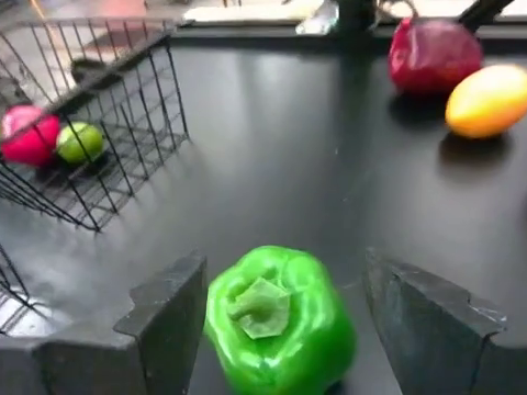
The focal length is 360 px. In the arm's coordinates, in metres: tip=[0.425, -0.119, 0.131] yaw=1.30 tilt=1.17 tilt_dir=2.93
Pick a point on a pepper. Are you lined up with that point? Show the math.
Pepper: at (279, 319)
Spot straight below the gripper: (297, 353)
Error right in the image ≈ -0.007 m
Error up in the image ≈ 0.016 m
Image right, in the arm's axes = (cos(yaw), sin(yaw)) = (cos(1.30), sin(1.30)) = (0.267, 0.964)
Image up, in the arm's axes = (-sin(yaw), cos(yaw)) = (-0.964, 0.267)
Move = error right × image right + error up × image up = -0.007 × (0.267, 0.964) + 0.016 × (-0.964, 0.267) = (-0.017, -0.002) m
Target = tip + move = (0.425, -0.119) + (-0.017, -0.002) = (0.408, -0.121) m
Distance to move = √((-0.017)² + (-0.002)²) = 0.017 m
Lined up (within 0.02 m)? 0.017 < 0.02, so yes
